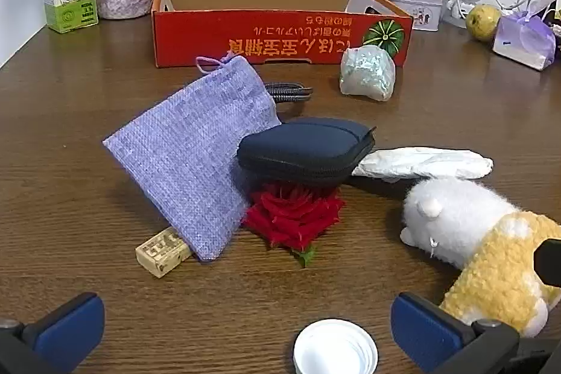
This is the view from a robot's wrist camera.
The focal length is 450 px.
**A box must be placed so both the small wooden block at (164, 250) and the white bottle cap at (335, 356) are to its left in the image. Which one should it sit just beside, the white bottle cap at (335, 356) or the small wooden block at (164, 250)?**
the white bottle cap

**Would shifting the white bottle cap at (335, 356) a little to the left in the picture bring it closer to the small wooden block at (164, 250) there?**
yes

